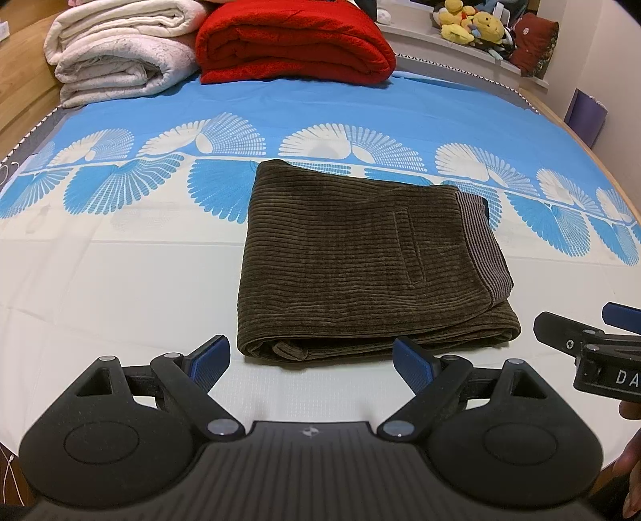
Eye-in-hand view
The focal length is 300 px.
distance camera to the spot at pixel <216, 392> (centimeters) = 26.8
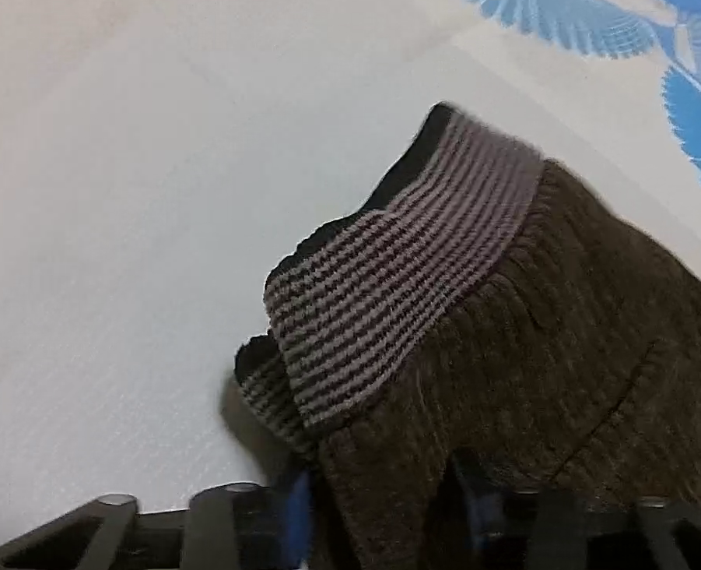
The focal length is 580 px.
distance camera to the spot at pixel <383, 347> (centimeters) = 14.0
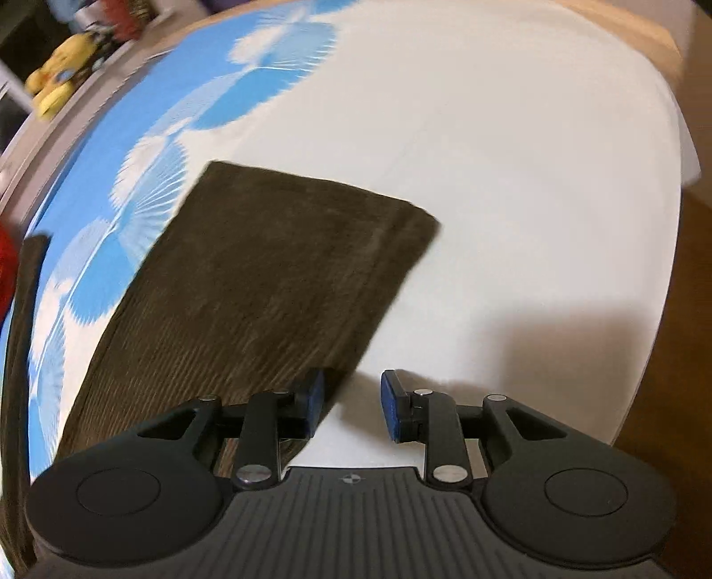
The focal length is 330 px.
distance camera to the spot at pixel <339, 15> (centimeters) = 35.5
